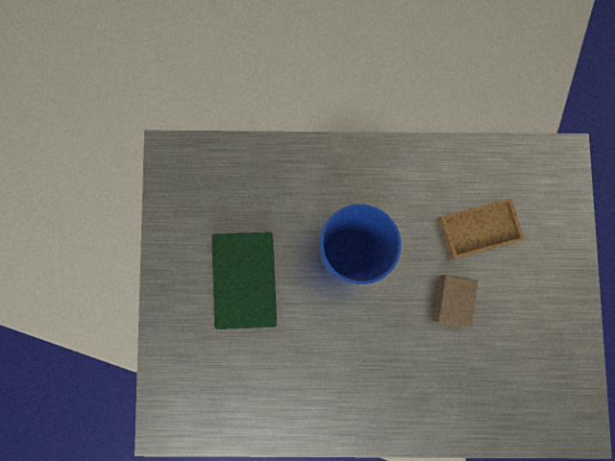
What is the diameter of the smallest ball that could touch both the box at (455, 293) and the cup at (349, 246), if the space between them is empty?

Around 0.077m

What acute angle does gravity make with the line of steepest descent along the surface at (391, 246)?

Around 8 deg

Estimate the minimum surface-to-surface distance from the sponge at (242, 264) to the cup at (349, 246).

Around 0.050m

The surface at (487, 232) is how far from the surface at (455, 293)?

Around 0.084m

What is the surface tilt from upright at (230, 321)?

Around 90 deg

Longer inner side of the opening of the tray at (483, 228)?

Around 0.074m

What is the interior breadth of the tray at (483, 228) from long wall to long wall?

Around 0.042m

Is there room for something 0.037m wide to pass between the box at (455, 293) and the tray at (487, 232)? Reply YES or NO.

NO

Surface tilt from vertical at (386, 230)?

Around 8 deg

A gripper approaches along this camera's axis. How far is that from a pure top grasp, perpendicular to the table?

Around 10 deg

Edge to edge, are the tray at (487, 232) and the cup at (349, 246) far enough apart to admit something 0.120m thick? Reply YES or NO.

NO

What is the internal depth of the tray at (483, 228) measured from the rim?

Around 0.008m

